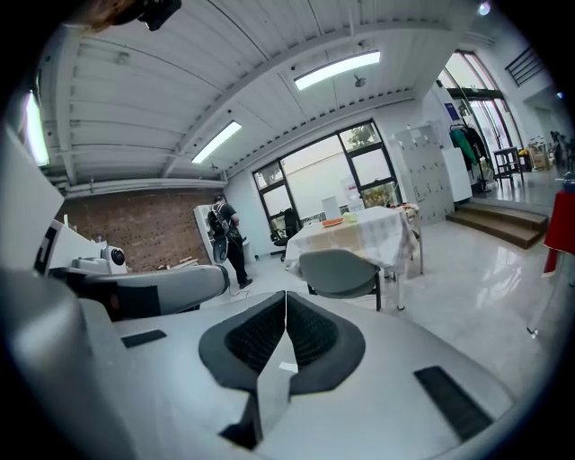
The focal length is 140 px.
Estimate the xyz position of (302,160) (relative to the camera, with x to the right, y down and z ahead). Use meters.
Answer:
(0.315, -1.738, 3.301)

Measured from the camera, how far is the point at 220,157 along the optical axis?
294.1 cm

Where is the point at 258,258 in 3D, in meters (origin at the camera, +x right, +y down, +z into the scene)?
(-0.942, 0.938, 3.830)

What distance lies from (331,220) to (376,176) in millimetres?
2635

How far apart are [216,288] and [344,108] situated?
3.69m

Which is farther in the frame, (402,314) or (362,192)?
(362,192)

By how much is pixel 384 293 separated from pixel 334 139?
11.001 ft

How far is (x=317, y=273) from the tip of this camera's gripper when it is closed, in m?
0.60

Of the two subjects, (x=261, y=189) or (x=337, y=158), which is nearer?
(x=337, y=158)

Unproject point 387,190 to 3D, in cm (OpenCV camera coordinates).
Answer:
(226.9, -85.2, 267.1)

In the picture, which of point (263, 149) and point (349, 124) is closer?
point (349, 124)

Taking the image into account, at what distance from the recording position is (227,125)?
1.60 m

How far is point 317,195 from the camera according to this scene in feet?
10.95

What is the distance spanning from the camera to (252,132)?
2465 millimetres

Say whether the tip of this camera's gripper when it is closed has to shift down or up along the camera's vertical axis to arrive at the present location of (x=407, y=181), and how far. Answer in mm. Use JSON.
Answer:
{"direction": "up", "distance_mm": 933}

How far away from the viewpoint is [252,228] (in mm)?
3800

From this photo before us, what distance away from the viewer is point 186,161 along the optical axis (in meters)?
2.33

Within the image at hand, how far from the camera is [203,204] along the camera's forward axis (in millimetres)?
3243

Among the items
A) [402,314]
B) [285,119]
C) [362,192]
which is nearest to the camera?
[402,314]

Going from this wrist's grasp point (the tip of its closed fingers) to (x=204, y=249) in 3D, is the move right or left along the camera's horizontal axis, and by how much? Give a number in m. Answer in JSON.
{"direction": "left", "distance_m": 2.143}

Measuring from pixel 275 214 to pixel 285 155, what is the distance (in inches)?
65.18

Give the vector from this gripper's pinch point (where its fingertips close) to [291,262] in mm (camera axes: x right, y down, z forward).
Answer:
(15, 181, 740)

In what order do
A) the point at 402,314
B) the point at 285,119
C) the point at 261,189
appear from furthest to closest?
the point at 261,189 > the point at 285,119 > the point at 402,314

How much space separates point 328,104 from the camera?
214.2 cm

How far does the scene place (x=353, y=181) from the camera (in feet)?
8.14

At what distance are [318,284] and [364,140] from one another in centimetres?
344.4

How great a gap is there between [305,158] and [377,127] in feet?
6.27
